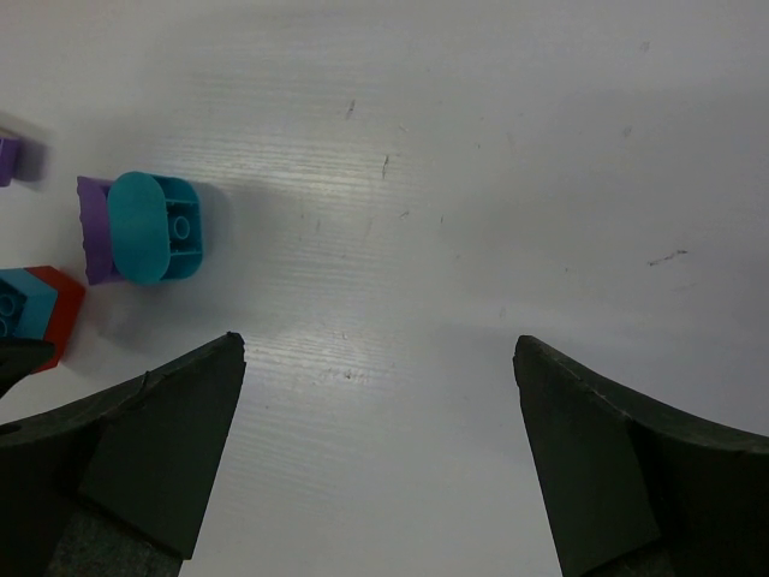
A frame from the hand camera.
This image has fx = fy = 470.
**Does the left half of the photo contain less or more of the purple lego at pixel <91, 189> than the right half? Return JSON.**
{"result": "more"}

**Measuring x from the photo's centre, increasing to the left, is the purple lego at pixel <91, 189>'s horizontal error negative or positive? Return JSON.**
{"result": "positive"}

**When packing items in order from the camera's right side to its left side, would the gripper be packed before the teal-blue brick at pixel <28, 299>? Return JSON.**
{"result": "yes"}

